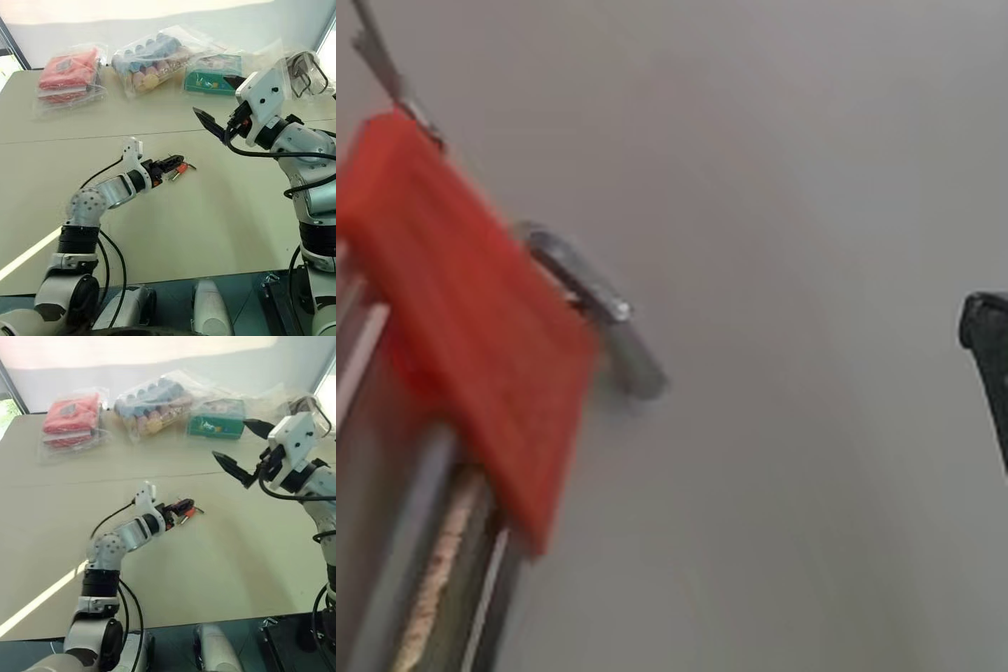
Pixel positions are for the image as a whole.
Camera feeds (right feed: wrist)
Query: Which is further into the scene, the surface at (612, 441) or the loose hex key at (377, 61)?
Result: The surface at (612, 441).
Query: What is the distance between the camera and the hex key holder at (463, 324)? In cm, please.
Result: About 11.5 centimeters.
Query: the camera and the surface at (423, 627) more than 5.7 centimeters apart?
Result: Yes.
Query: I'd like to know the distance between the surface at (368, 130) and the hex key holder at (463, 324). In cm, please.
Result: About 2.2 centimeters.
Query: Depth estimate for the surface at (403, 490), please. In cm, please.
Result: About 11.5 centimeters.
